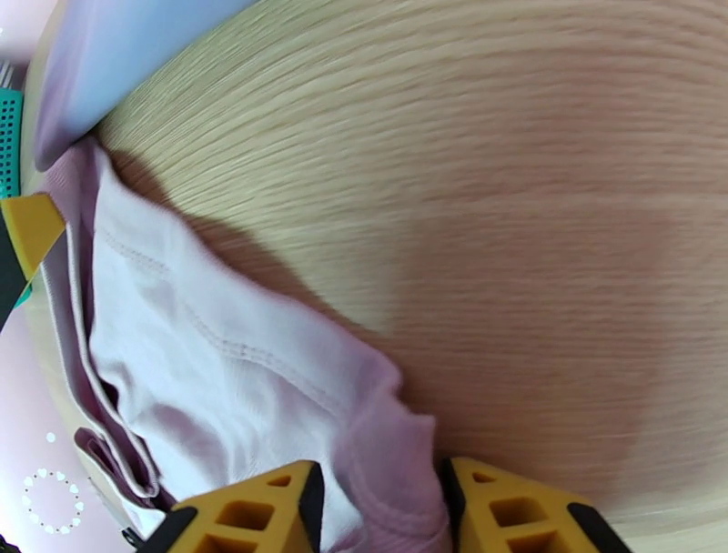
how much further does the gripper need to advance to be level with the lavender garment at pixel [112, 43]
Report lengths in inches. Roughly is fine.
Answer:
2in
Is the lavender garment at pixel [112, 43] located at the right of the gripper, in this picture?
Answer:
no
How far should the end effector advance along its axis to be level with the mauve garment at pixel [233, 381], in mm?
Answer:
30mm
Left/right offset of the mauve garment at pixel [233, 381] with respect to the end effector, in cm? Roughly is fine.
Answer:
5cm left
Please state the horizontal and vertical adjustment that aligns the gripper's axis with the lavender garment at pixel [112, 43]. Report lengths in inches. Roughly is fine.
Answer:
3in left, 5in up
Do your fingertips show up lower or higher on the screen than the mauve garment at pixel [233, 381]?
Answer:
lower
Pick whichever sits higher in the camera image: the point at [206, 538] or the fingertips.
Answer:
the fingertips
